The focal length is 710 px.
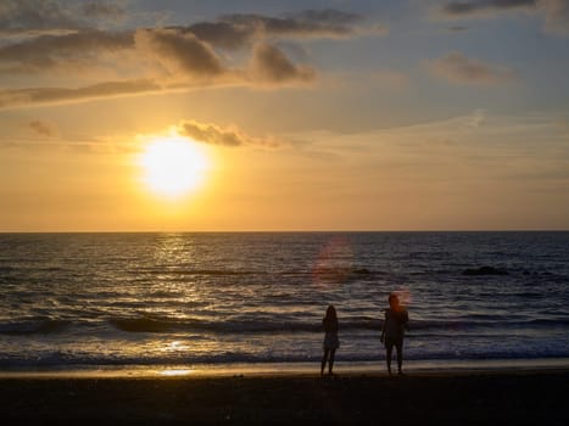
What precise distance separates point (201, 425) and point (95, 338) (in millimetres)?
15678

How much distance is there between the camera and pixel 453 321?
3058cm

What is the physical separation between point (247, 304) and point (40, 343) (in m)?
15.8

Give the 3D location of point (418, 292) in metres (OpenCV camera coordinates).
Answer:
(8.79, 5.24, 46.39)

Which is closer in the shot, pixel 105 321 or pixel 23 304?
pixel 105 321

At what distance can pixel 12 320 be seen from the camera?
102 feet

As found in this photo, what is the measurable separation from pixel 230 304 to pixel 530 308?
16.0 metres

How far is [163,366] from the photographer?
20407 millimetres

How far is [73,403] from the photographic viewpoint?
13696 mm

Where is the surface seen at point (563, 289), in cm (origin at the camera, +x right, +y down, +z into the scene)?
(1947, 532, 4903)

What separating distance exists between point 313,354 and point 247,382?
6.32 meters

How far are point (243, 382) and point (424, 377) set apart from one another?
4.14 metres

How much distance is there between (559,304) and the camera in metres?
38.3

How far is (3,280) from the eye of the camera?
55.4 metres

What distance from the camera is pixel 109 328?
29303 millimetres

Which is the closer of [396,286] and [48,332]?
[48,332]

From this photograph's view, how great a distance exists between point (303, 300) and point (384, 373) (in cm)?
2333

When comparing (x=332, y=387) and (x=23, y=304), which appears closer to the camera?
(x=332, y=387)

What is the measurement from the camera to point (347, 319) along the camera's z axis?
101ft

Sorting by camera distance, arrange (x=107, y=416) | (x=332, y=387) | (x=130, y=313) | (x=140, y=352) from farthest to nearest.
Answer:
(x=130, y=313), (x=140, y=352), (x=332, y=387), (x=107, y=416)

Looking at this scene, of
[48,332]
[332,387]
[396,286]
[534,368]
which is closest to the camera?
[332,387]

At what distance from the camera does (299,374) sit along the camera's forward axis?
17966 mm

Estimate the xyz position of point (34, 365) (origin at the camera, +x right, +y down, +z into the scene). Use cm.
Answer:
(-716, 439, 2066)
